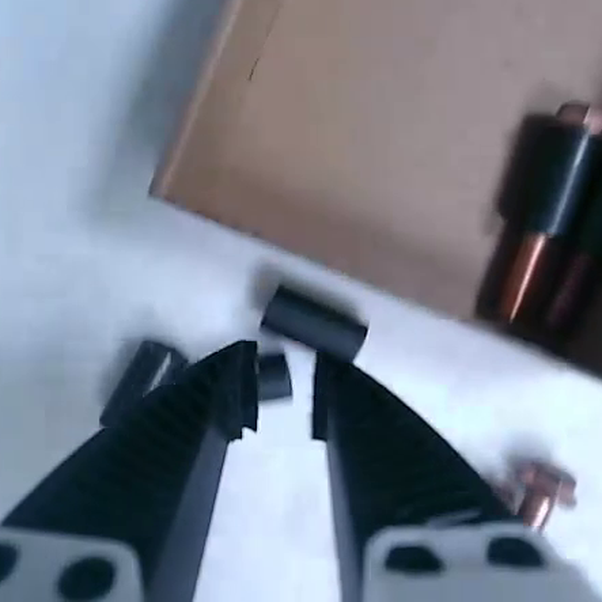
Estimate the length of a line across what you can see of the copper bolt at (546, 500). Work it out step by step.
Real size ~ 1.9 cm
Edges: (545, 462), (547, 522)
Size in pixels = sqrt((547 - 545)**2 + (522 - 462)**2) = 60 px
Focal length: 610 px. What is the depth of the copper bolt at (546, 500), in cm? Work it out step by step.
Depth = focal length * real size / size in pixels = 610 * 1.9 / 60 = 19.3 cm
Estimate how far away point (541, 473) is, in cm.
20.6
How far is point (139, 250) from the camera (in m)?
0.216
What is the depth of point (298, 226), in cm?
21.1
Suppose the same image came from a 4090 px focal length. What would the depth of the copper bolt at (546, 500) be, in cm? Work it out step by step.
Depth = focal length * real size / size in pixels = 4090 * 1.9 / 60 = 129.5 cm
